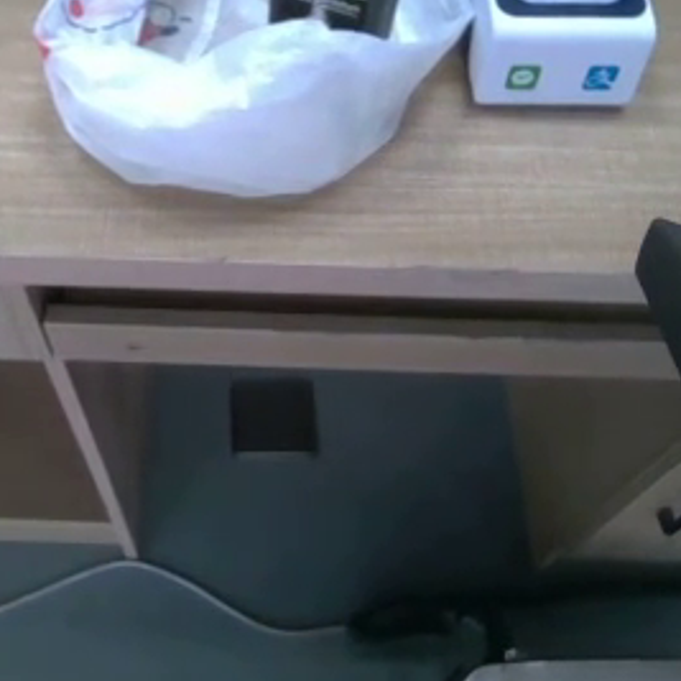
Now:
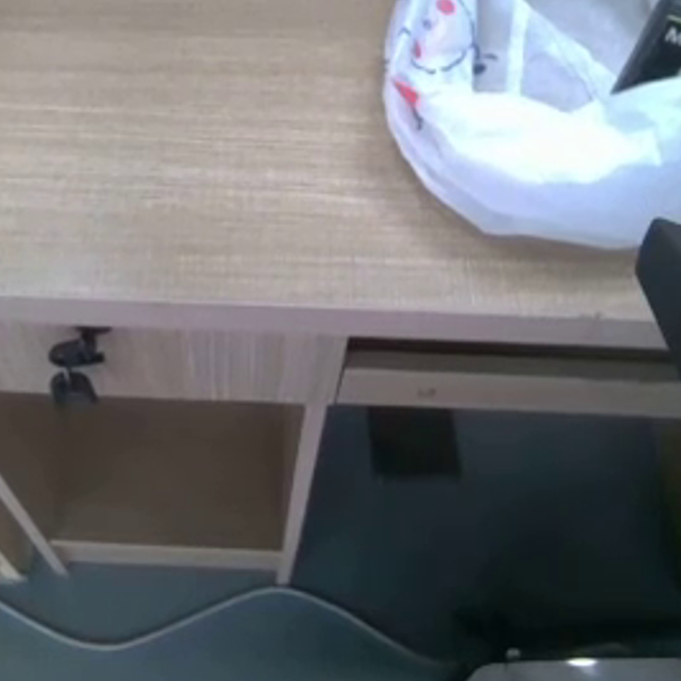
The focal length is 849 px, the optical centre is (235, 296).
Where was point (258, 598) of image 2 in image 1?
[109, 572]
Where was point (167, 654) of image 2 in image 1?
[14, 625]
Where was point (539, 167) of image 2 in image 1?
[145, 114]
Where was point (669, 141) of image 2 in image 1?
[258, 85]
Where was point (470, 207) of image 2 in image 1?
[110, 158]
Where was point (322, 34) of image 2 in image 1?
[30, 1]
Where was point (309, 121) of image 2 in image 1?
out of view
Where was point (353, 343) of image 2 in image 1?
[52, 296]
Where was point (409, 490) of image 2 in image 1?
[265, 466]
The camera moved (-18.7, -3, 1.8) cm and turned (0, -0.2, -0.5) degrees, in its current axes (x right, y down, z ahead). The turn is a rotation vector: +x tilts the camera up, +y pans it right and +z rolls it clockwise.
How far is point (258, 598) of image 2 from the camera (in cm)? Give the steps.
Same point in image 1: (109, 572)
Lens distortion: small
Corrected for the turn = (109, 572) rotated by (0, 0.2, 0.5) degrees = (110, 571)
Parallax in x = 110 − 258 = -148 px
Pixels from centre = 110 − 235 = -125 px
Depth = (focal length × move right − pixels from centre × move ahead) ÷ parallax = (849 × (-18.7) − (-125) × 1.8) ÷ (-148) = (-15876.3 − (-225)) ÷ (-148) = -15651.3 ÷ (-148) = 105.8 cm
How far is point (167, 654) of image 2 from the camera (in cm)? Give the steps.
Same point in image 1: (14, 625)
Lens distortion: small
Corrected for the turn = (14, 625) rotated by (0, 0.2, 0.5) degrees = (14, 623)
Parallax in x = 14 − 167 = -153 px
Pixels from centre = 14 − 235 = -221 px
Depth = (focal length × move right − pixels from centre × move ahead) ÷ parallax = (849 × (-18.7) − (-221) × 1.8) ÷ (-153) = (-15876.3 − (-397.8)) ÷ (-153) = -15478.5 ÷ (-153) = 101.2 cm
